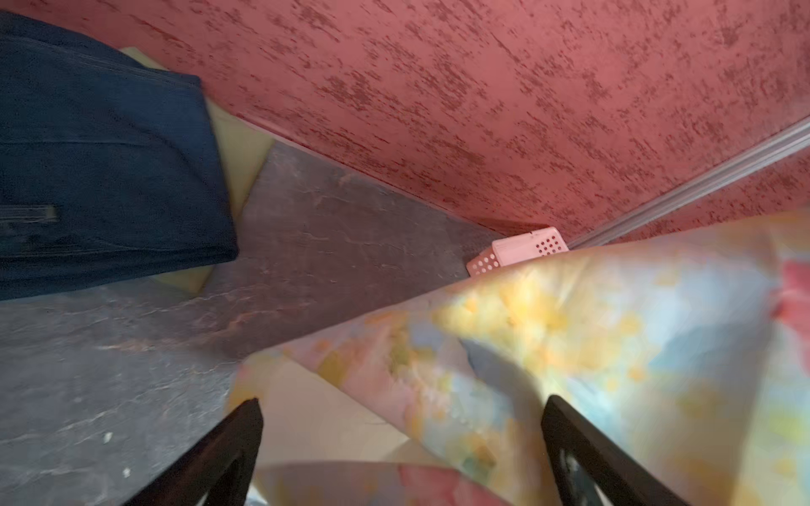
Tell me how much farther the gripper must advance to line up with the denim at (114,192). (Unit: cm) Digits only.
Answer: 16.8
Identify whether the denim is left or right of the gripper in the image.
Answer: left
Self-check: in my camera frame, up or down to aim at the denim?
Answer: up
